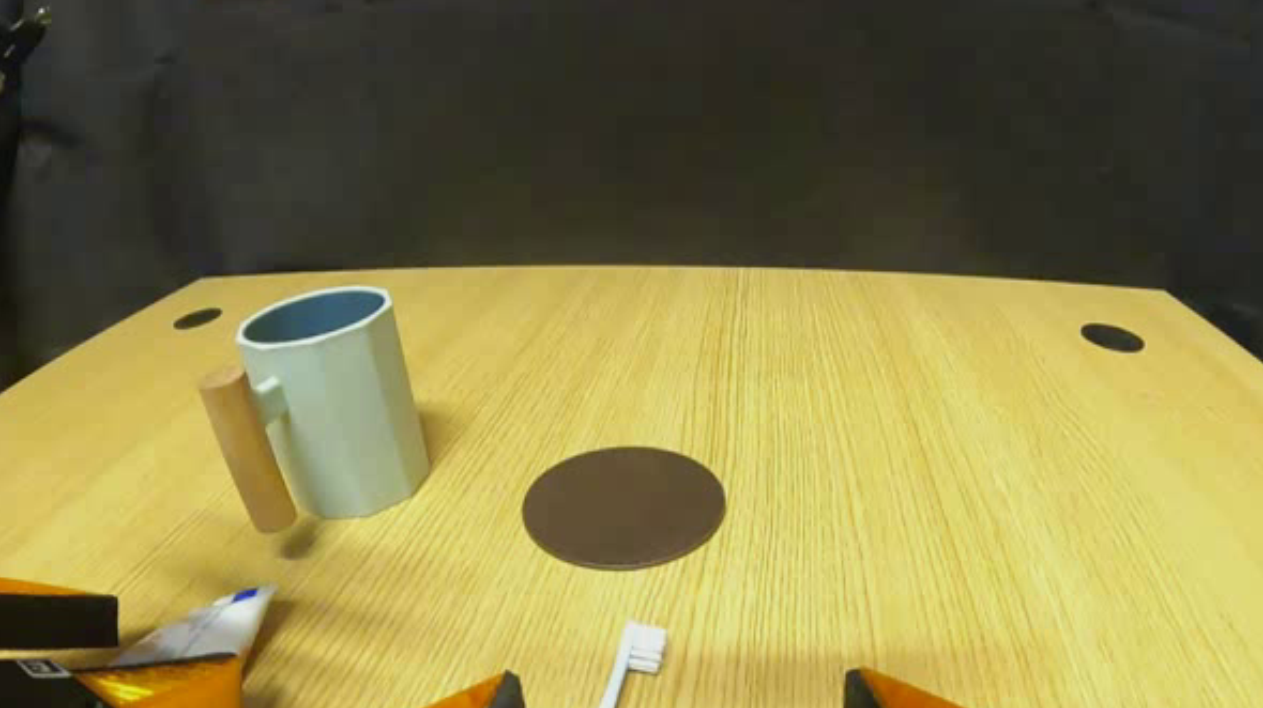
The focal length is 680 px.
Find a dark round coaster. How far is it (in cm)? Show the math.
Location: (626, 503)
Endpoints: (523, 508), (724, 508)
Size in the image = 724 - 523 = 201 px
Real size ≈ 9.0 cm
Distance from the camera = focal length · real size / size in the image = 680 · 9.0 / 201 = 30.4 cm
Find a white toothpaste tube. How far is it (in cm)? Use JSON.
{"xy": [215, 632], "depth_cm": 19.7}
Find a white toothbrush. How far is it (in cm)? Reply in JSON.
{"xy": [643, 642], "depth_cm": 22.5}
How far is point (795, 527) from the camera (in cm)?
28.4
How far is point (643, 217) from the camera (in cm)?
58.9
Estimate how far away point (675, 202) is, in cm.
57.6
